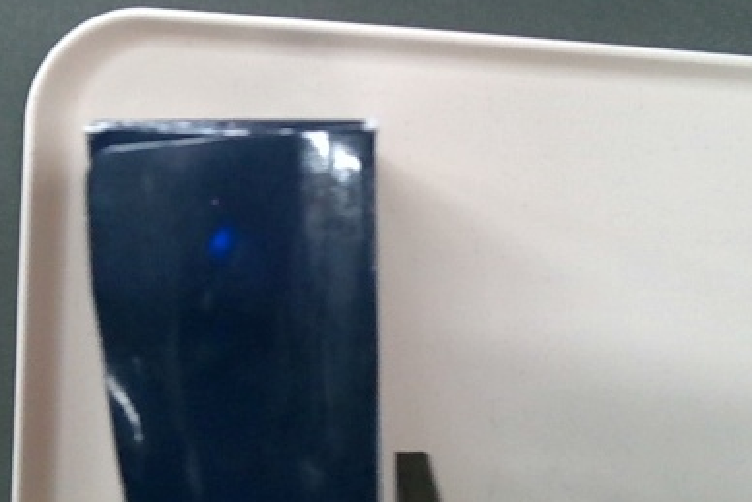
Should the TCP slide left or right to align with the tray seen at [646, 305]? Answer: right
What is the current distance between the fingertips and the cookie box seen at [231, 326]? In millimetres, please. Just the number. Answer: 68
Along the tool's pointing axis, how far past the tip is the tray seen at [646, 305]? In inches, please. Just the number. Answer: 2.8
